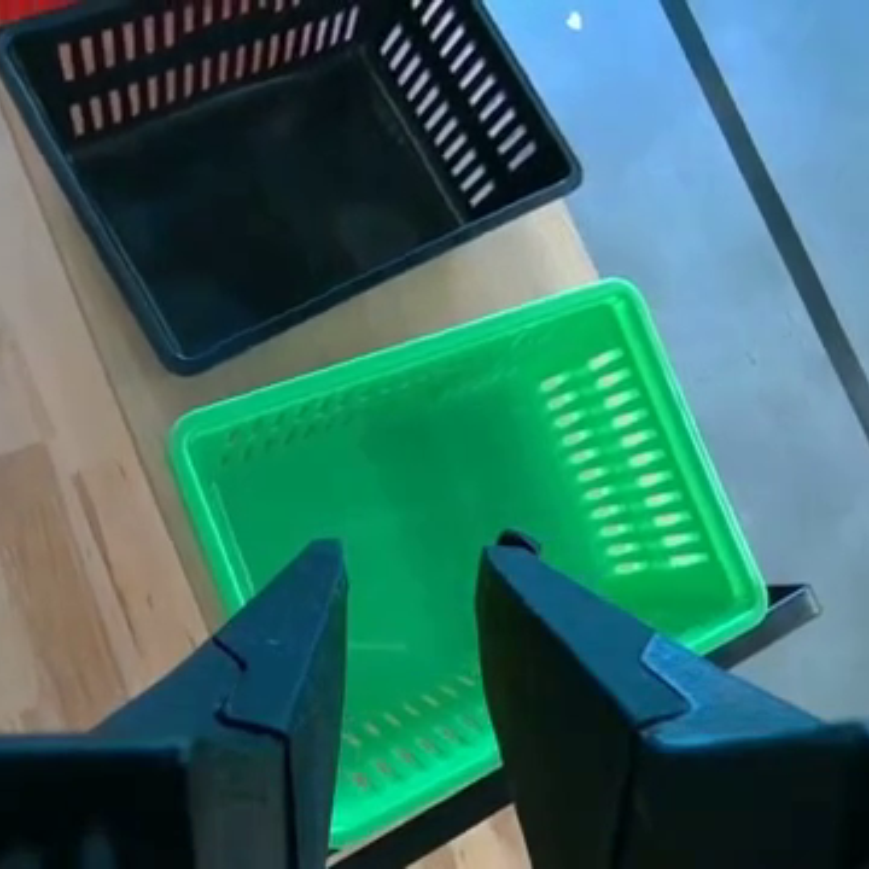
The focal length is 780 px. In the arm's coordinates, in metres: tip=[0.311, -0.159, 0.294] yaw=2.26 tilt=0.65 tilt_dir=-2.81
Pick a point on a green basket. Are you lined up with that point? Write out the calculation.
Green basket: pixel (503, 426)
Where the gripper would land if lowered straight down: (204, 615)
Error right in the picture: about 0.092 m
Error up in the picture: about 0.066 m
Picture right, in the arm's axes = (cos(yaw), sin(yaw)) = (cos(2.26), sin(2.26)) = (-0.636, 0.772)
Picture up, in the arm's axes = (-sin(yaw), cos(yaw)) = (-0.772, -0.636)
Move = error right * picture right + error up * picture up = 0.092 * (-0.636, 0.772) + 0.066 * (-0.772, -0.636) = (-0.109, 0.029) m
New position = tip + move = (0.311, -0.159) + (-0.109, 0.029) = (0.202, -0.130) m
Distance to move = sqrt((-0.109)^2 + 0.029^2) = 0.113 m
Lined up (within 0.02 m)? 0.113 >= 0.02, so no
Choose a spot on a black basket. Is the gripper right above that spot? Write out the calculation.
Black basket: pixel (293, 141)
Where the gripper would land if lowered straight down: (204, 615)
Error right in the picture: about 0.011 m
Error up in the picture: about 0.172 m
Picture right, in the arm's axes = (cos(yaw), sin(yaw)) = (cos(2.26), sin(2.26)) = (-0.636, 0.772)
Picture up, in the arm's axes = (-sin(yaw), cos(yaw)) = (-0.772, -0.636)
Move = error right * picture right + error up * picture up = 0.011 * (-0.636, 0.772) + 0.172 * (-0.772, -0.636) = (-0.140, -0.101) m
New position = tip + move = (0.311, -0.159) + (-0.140, -0.101) = (0.171, -0.260) m
Distance to move = sqrt((-0.140)^2 + (-0.101)^2) = 0.173 m
Lined up (within 0.02 m)? 0.173 >= 0.02, so no
